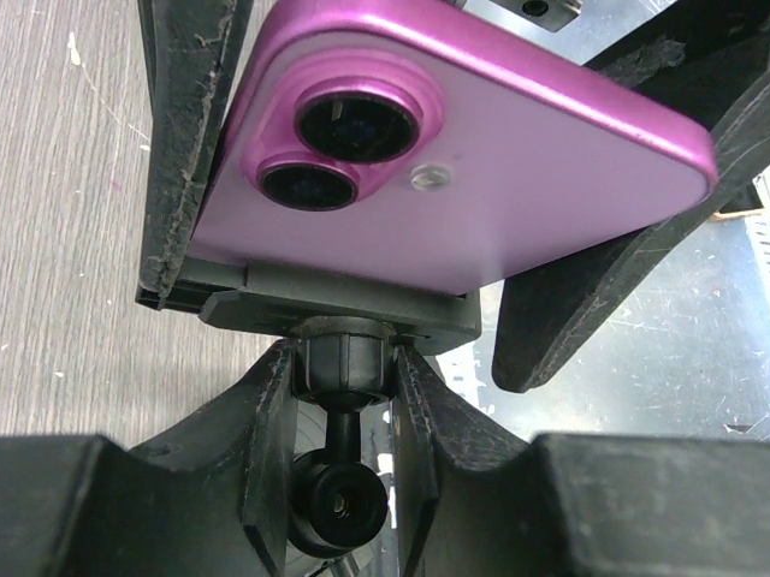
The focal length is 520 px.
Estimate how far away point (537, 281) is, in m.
0.12
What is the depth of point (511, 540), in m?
0.04
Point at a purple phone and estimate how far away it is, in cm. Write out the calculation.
Location: (440, 159)
Edge pixels: (228, 117), (712, 183)
Apparent size = sqrt((712 - 228)^2 + (183 - 117)^2) = 488 px
Actual size: about 7.2 cm
Depth = focal length * actual size / apparent size = 520 * 7.2 / 488 = 7.7 cm
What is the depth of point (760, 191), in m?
0.55
